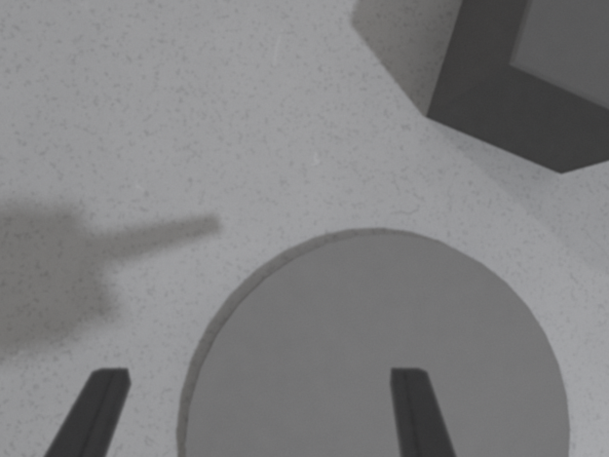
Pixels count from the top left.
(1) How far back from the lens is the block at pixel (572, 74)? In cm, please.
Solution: ~13.4 cm
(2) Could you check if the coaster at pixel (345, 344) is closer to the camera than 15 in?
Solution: yes
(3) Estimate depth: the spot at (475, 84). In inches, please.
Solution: ~5.7 in
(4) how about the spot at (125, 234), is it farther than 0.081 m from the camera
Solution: yes
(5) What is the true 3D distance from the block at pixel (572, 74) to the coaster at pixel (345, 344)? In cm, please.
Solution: ~8.3 cm
